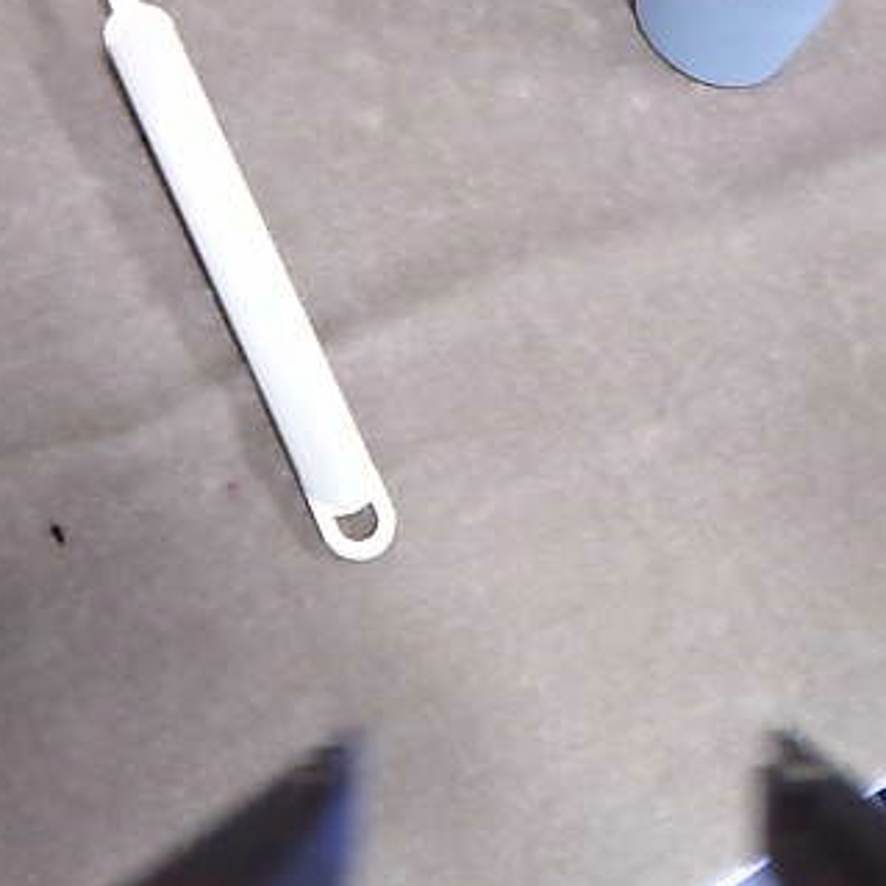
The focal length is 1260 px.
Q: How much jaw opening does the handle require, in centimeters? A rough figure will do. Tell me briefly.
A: 2 cm, roughly.
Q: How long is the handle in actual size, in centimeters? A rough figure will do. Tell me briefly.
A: Looks like 17 cm.
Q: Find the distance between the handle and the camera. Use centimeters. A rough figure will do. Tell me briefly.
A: 34 cm or so.
